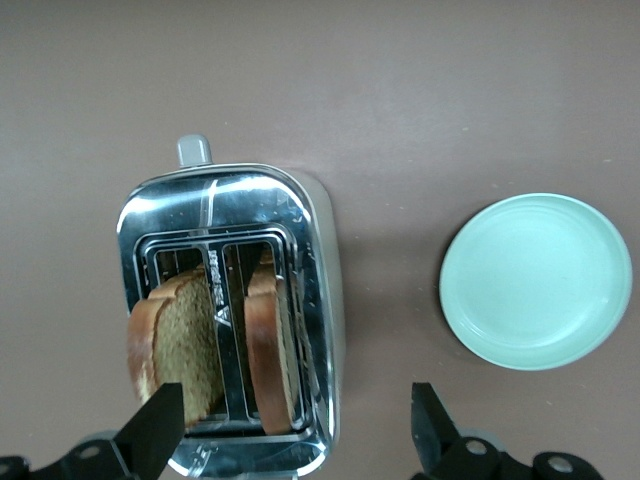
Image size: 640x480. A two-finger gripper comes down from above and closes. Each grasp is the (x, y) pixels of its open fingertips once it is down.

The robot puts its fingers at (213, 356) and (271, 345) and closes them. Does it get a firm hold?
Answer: No

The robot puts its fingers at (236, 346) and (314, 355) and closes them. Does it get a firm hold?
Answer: Yes

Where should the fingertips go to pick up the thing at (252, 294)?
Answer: [[245, 357], [305, 351]]

